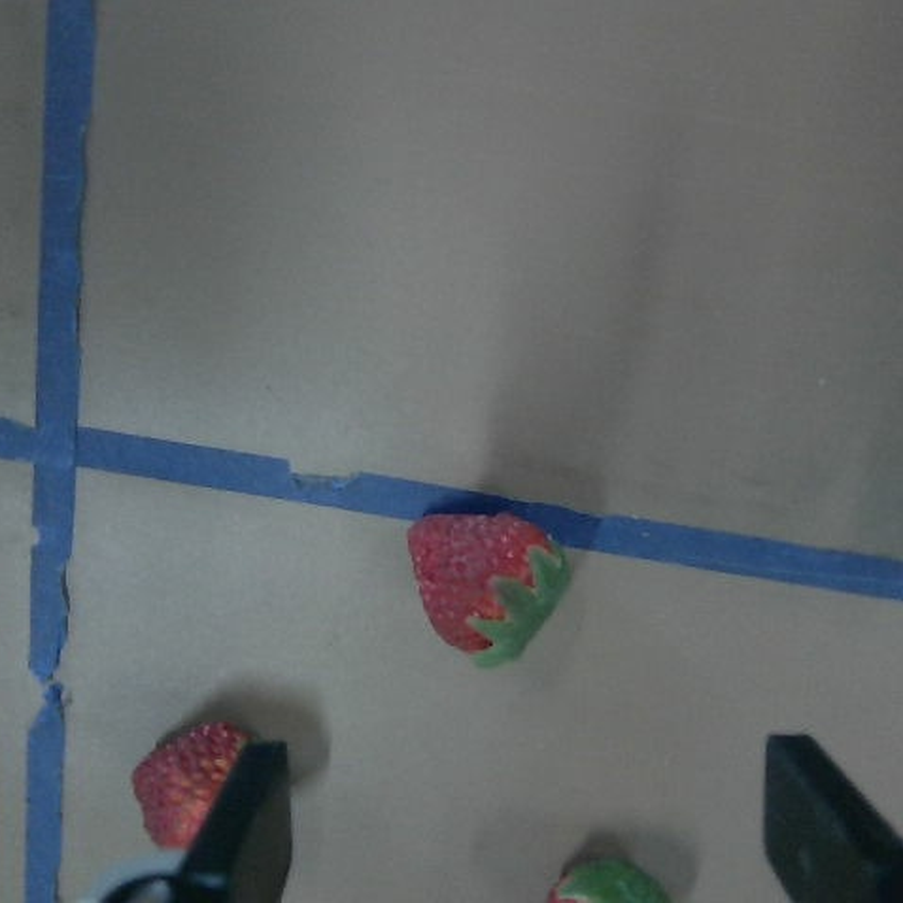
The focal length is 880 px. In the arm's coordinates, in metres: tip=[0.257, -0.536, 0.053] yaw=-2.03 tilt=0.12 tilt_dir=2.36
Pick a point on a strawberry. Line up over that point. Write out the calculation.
Strawberry: pixel (494, 573)
Where the gripper would land: (517, 645)
Offset right in the picture ≈ -0.004 m
Offset up in the picture ≈ 0.029 m
Picture right, in the arm's axes = (cos(yaw), sin(yaw)) = (cos(-2.03), sin(-2.03)) = (-0.443, -0.896)
Picture up, in the arm's axes = (-sin(yaw), cos(yaw)) = (0.896, -0.443)
Move = offset right × picture right + offset up × picture up = -0.004 × (-0.443, -0.896) + 0.029 × (0.896, -0.443) = (0.028, -0.009) m
Goal = tip + move = (0.257, -0.536) + (0.028, -0.009) = (0.285, -0.545) m
Distance to move = √(0.028² + (-0.009)²) = 0.029 m
Already lined up (within 0.02 m)? 0.029 ≥ 0.02, so no
